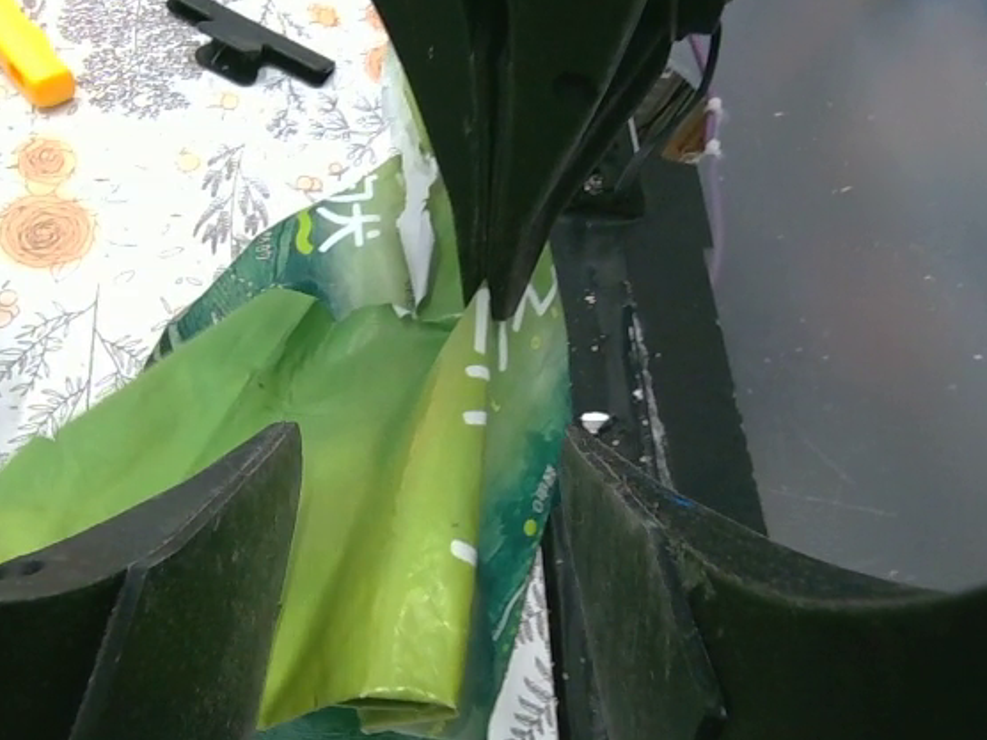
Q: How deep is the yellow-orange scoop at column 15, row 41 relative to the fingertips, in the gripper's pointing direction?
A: Roughly 0.252 m.
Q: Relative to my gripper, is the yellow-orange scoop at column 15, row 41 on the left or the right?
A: Confirmed: left.
